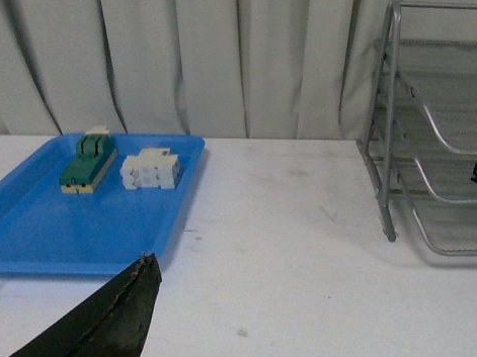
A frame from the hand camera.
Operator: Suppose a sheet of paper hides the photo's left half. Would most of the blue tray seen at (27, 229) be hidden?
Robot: Yes
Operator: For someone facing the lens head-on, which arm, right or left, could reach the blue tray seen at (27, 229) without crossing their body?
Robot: Right
